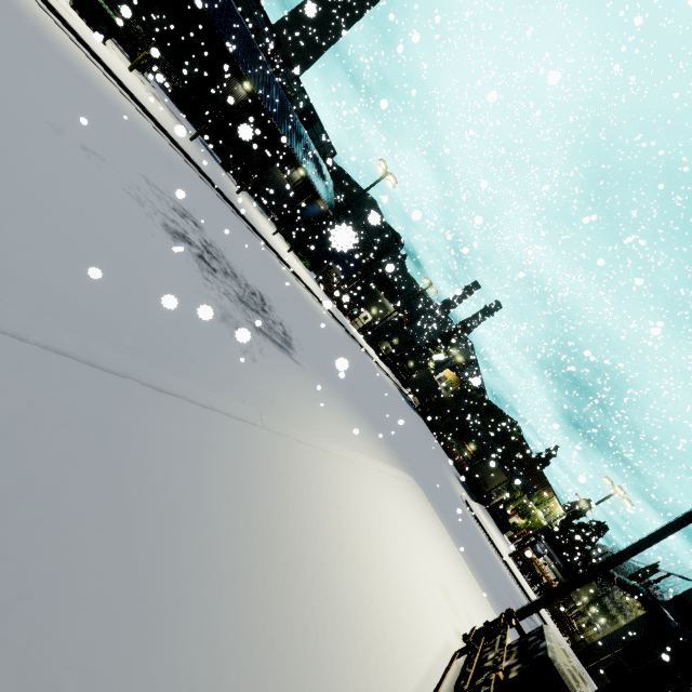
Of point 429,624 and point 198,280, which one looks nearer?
point 429,624

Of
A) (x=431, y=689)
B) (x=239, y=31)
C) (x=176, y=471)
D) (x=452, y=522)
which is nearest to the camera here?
(x=176, y=471)

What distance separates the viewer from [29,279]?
12.4ft

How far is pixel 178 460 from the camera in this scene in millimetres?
3600

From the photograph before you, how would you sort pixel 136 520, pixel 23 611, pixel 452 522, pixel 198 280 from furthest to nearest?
pixel 452 522
pixel 198 280
pixel 136 520
pixel 23 611

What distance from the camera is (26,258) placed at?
12.8 ft

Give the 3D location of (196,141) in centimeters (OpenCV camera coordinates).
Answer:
(-1000, -1369, 2311)

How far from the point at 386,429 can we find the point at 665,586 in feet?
96.8

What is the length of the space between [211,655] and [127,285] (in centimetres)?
484

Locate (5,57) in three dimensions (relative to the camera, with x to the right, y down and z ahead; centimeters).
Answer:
(-656, -556, 667)

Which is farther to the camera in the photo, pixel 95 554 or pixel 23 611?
pixel 95 554

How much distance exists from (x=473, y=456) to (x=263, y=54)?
53.3 meters

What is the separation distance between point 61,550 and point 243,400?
388 cm

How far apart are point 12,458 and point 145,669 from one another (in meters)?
1.63

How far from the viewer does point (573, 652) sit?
79.9 feet

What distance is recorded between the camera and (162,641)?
2.41 m

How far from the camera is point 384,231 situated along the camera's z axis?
135ft

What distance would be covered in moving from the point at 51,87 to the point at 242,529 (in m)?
10.3

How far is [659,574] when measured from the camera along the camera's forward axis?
30.7 m

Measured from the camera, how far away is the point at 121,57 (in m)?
18.0

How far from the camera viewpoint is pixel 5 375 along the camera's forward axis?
2.62 metres

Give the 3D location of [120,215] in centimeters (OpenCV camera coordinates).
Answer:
(-434, -251, 666)
